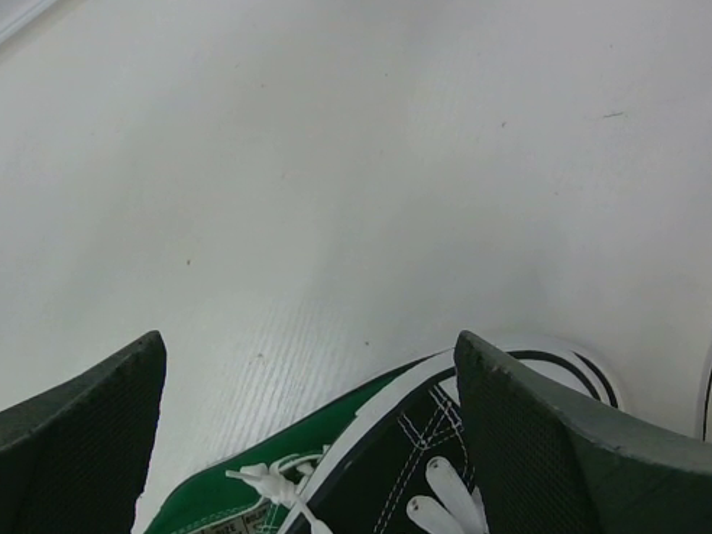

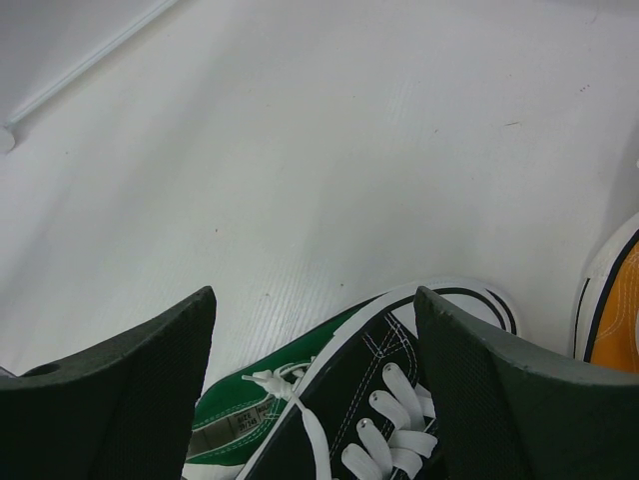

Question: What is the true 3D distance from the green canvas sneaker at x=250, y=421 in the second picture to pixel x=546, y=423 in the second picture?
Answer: 24.4 cm

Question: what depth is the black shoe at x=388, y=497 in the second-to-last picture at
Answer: 22.1 cm

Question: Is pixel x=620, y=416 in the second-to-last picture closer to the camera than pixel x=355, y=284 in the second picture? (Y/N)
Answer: Y

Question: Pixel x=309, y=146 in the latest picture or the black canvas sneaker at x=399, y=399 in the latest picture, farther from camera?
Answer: pixel x=309, y=146 in the latest picture

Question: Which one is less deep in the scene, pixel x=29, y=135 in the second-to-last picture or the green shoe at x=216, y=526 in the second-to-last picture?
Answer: the green shoe at x=216, y=526 in the second-to-last picture

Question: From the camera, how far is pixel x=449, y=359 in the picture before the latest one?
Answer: 24.9 cm

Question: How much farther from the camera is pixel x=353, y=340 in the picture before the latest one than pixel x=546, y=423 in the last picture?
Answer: 28.0 cm

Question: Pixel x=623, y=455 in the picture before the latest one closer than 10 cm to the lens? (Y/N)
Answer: Y

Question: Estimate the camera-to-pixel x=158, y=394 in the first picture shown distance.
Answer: 13.7 cm

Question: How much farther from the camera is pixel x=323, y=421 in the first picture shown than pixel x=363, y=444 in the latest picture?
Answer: 10.6 cm

